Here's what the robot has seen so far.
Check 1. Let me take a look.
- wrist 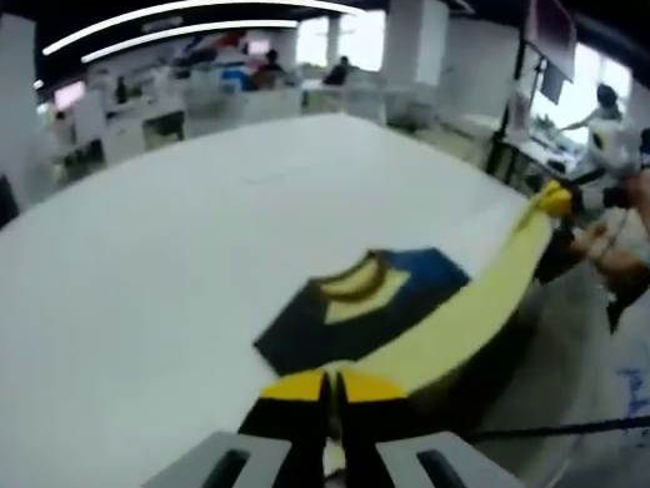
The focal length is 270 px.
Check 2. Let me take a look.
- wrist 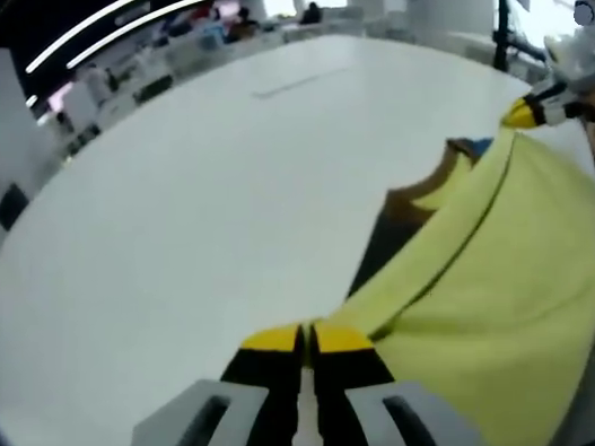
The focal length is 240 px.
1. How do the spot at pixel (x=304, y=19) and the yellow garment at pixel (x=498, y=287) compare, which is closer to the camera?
yellow garment at pixel (x=498, y=287)
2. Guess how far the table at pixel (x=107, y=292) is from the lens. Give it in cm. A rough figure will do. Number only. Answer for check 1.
34
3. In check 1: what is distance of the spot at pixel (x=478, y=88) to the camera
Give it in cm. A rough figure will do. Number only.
348
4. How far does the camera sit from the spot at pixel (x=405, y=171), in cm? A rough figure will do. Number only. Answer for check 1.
74
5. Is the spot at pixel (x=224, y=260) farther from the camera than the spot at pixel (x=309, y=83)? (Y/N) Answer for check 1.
N
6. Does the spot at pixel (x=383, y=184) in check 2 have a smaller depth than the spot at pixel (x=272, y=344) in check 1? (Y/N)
Y
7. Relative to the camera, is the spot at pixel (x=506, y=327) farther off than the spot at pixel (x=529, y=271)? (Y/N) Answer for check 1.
Y
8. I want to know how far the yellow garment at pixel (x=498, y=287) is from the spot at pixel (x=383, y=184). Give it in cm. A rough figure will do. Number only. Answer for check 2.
13
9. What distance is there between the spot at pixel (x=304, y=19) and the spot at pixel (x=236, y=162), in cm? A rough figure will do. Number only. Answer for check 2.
303
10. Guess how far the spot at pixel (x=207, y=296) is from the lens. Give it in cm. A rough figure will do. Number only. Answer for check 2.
16
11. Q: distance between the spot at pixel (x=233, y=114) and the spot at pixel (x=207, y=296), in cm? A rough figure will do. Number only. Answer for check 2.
32
